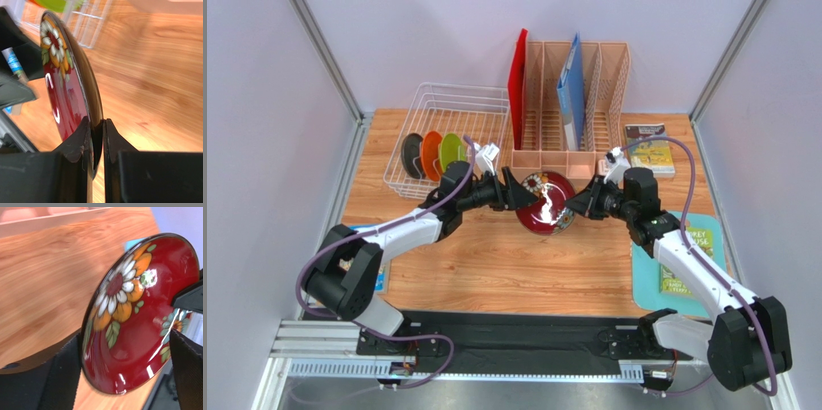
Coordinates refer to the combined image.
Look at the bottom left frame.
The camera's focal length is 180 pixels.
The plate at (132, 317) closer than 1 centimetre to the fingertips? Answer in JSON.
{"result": false}
